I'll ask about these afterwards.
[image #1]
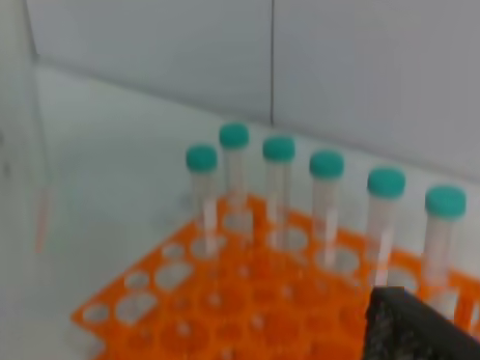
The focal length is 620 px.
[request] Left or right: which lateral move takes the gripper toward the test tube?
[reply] right
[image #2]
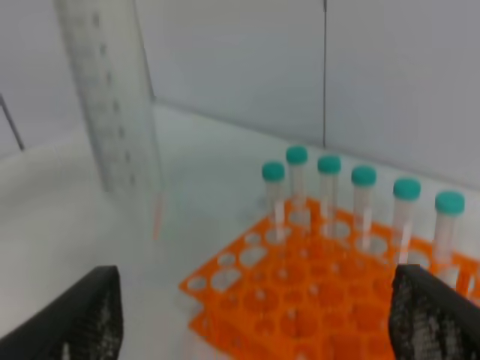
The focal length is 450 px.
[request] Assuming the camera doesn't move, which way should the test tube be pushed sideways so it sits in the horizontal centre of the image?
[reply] left
